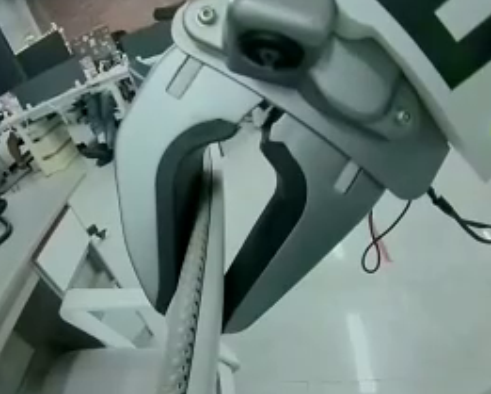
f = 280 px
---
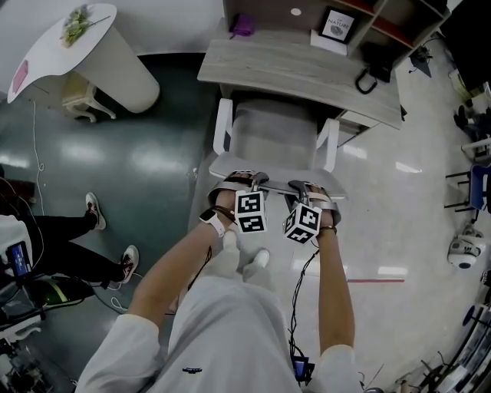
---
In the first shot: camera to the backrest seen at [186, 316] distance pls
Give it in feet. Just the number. 0.4
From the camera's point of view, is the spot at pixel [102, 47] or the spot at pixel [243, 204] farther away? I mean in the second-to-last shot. spot at pixel [102, 47]
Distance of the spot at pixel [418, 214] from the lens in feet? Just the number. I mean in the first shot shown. 4.8
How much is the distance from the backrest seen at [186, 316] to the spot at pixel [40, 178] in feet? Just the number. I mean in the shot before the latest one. 11.4
